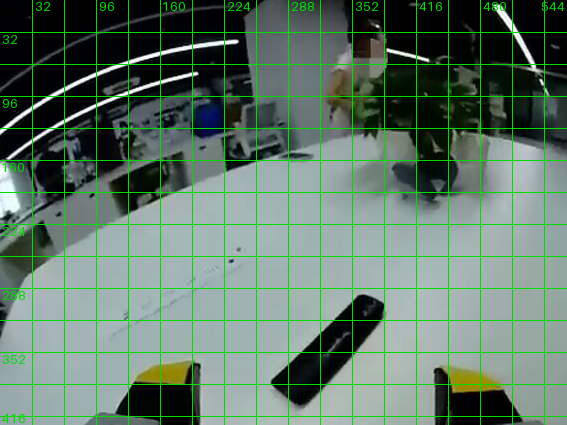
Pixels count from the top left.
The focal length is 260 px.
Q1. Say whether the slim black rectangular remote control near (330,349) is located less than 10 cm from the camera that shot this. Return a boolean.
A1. false

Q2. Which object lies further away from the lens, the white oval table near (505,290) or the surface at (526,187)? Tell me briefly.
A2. The more distant is the surface at (526,187).

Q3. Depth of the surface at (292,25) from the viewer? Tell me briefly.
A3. Close to 213 cm.

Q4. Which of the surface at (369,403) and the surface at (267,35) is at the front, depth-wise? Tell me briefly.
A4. The surface at (369,403), by the look of it.

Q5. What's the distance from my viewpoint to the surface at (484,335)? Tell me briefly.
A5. Somewhere near 19 cm.

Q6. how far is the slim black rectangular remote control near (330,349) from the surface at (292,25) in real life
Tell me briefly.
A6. Straight line: 277 cm.

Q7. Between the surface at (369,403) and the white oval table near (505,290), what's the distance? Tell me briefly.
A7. approx 23 cm

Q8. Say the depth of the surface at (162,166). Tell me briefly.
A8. I'd estimate 250 cm.

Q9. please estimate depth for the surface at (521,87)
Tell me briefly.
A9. It's 251 cm away.

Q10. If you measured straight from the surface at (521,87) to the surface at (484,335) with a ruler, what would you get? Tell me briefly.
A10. About 478 cm, straight-line.

